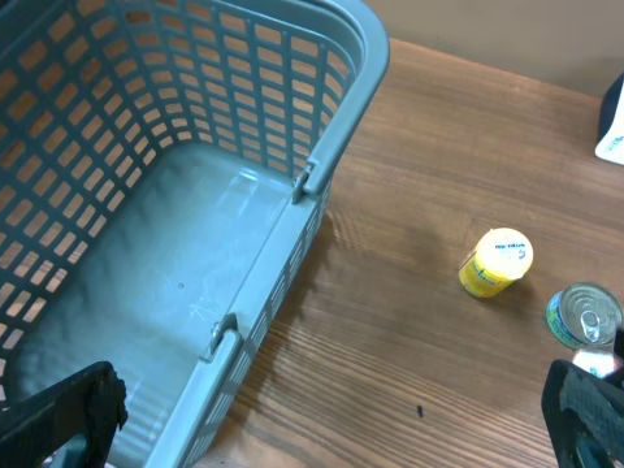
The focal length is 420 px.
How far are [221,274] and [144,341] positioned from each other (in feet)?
0.351

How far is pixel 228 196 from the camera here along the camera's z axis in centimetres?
53.6

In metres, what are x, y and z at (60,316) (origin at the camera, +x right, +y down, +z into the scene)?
(-0.274, 0.090, 0.472)

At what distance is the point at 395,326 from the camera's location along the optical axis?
1.619 ft

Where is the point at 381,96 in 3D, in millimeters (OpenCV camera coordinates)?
(107, -210, 643)

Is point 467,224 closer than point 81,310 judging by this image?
No

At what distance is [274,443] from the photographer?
0.446 m

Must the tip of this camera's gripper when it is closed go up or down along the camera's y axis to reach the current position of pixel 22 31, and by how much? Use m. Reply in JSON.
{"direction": "up", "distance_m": 0.195}

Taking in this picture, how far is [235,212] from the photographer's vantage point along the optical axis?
0.527m

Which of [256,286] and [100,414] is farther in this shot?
[256,286]

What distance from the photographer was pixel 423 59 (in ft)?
2.217

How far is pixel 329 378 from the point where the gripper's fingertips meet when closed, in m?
0.398

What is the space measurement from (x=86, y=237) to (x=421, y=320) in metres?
0.396

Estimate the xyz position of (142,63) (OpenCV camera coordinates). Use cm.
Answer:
(-17.7, -17.9, 44.8)

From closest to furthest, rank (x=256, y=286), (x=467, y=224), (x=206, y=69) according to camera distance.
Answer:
(x=256, y=286)
(x=206, y=69)
(x=467, y=224)

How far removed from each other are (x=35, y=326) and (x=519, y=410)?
531 mm

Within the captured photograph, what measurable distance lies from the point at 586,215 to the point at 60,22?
635 millimetres

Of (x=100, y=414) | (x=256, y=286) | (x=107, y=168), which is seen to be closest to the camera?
(x=100, y=414)

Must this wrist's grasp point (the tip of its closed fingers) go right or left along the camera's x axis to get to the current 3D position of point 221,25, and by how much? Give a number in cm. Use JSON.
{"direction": "left", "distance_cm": 8.5}

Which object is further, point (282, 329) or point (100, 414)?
point (282, 329)

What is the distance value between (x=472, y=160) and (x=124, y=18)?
1.502 feet

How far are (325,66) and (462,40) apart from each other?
0.415m

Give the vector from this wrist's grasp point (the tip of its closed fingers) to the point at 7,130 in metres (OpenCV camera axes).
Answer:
(-0.259, -0.120, 0.268)

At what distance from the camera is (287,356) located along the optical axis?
48.2 cm

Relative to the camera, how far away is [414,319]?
497 mm

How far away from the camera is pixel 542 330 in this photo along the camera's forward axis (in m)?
0.487

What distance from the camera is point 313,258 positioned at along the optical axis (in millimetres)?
533
